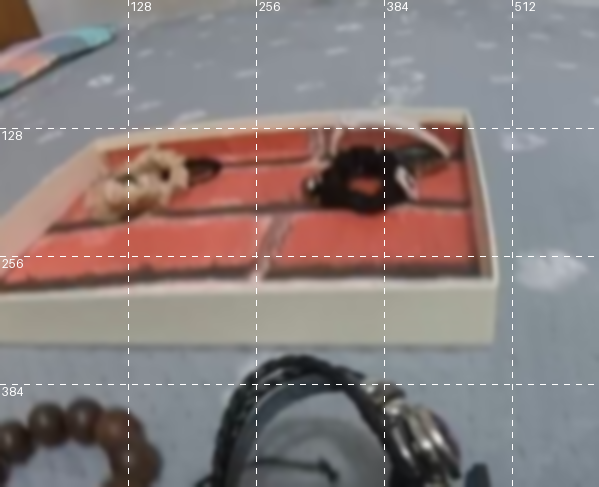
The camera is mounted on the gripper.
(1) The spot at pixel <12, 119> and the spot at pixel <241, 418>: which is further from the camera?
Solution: The spot at pixel <12, 119>.
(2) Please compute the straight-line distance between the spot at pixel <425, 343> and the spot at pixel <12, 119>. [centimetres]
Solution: 88 centimeters.
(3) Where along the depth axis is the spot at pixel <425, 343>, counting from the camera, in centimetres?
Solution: 22 centimeters.
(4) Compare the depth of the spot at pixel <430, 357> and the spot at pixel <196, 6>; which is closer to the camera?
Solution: The spot at pixel <430, 357>.
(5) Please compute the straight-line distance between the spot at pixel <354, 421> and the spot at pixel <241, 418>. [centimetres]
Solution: 7 centimeters.
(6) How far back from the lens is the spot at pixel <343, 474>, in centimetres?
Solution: 17 centimeters.
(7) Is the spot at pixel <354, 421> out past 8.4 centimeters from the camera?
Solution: Yes.
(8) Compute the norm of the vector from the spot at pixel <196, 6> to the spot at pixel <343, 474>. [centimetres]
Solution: 160 centimeters.
